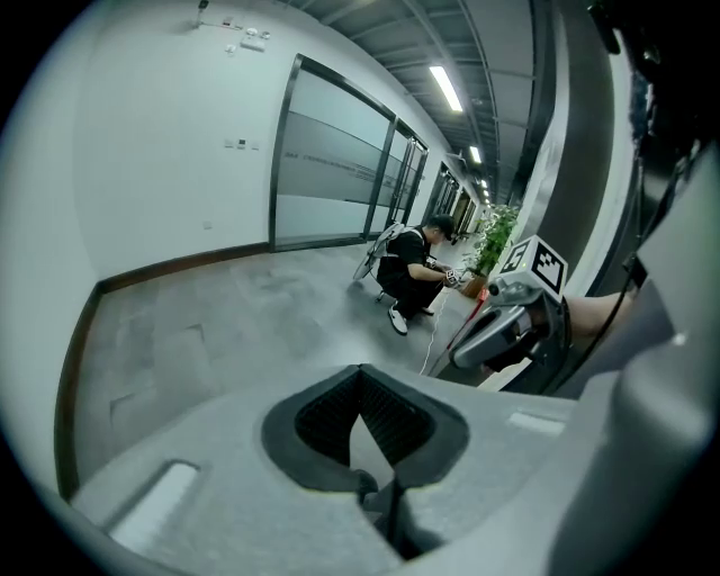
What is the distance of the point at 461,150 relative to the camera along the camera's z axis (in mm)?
3967

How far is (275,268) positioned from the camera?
6.244ft

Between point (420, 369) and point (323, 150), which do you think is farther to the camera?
point (323, 150)

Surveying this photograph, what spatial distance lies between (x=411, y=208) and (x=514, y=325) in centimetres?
477.6

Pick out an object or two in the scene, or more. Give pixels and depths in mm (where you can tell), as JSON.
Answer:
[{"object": "glass wall", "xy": [331, 169]}, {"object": "crouching person", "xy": [413, 276], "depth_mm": 1295}]

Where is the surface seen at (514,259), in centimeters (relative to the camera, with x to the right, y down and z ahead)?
(23.9, -3.7, 20.8)

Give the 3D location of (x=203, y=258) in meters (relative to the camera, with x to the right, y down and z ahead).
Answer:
(-1.784, -0.287, 1.529)

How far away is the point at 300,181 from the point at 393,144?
2.169 m

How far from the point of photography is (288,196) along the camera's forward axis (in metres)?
2.069

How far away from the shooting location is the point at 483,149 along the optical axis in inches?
127.79

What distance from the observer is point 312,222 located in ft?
8.359

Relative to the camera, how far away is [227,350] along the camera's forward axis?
3.019ft

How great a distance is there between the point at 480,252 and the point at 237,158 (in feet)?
11.606

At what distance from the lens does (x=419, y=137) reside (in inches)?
121.09

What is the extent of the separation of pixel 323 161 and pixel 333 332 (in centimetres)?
234.8

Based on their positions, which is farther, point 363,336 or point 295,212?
point 295,212

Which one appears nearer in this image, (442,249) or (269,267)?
(269,267)

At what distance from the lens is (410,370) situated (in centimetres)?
116.9
